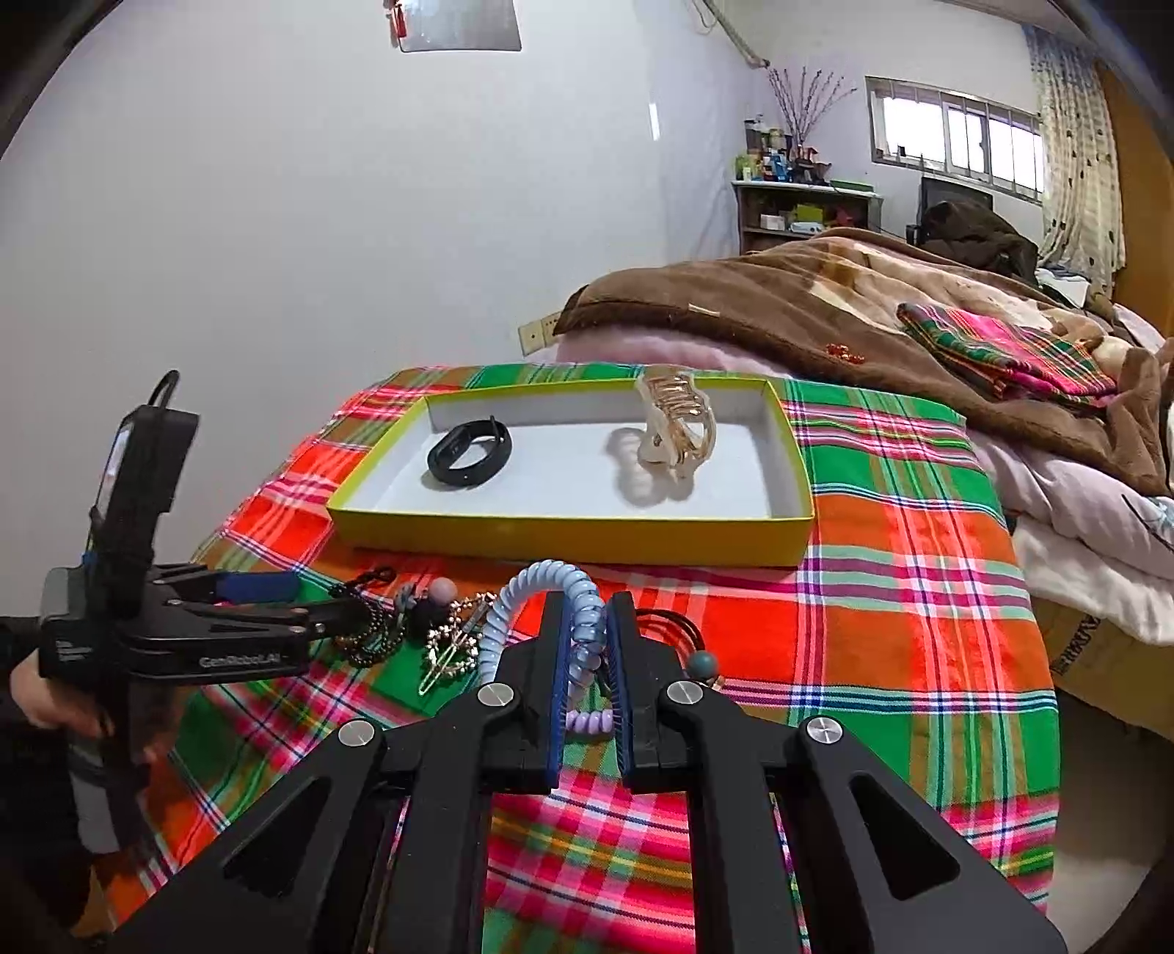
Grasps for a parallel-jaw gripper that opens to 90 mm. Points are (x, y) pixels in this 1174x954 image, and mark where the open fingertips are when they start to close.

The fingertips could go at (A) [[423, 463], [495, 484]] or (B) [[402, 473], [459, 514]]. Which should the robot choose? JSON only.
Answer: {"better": "A", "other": "misses"}

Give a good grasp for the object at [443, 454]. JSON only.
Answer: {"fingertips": [[418, 476], [525, 440]]}

